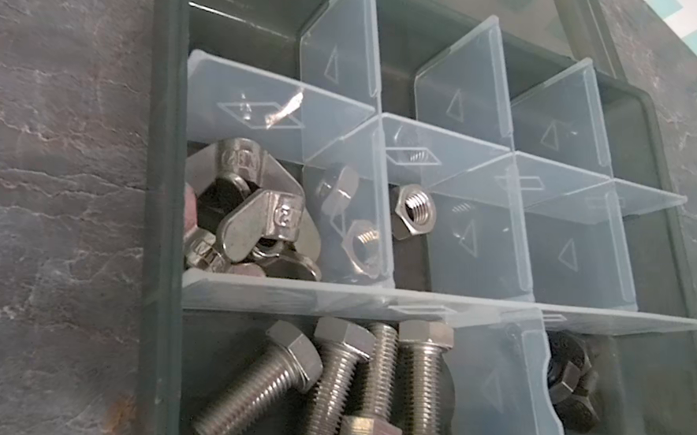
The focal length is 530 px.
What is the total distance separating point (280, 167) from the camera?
8.52 inches

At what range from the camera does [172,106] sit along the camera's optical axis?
164 millimetres

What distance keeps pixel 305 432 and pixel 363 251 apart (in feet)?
0.22

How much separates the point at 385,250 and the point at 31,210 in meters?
0.12

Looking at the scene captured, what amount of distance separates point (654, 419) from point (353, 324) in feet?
0.70

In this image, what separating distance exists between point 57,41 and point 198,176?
0.239 ft

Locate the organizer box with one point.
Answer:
[165, 356]

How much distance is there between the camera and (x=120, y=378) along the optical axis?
17.4 centimetres

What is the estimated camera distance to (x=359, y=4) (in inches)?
8.56

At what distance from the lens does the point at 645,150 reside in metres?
0.35

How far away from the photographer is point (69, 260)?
17.4cm

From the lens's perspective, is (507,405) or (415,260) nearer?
(507,405)

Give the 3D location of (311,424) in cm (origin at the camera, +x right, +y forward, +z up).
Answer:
(-1.5, 19.9, -7.4)

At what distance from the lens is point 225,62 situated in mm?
166

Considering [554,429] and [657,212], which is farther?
[657,212]

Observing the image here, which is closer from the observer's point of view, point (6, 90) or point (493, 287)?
point (6, 90)

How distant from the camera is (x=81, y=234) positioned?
0.585 feet

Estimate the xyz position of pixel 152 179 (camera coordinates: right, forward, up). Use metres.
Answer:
(-0.070, 0.180, 0.013)
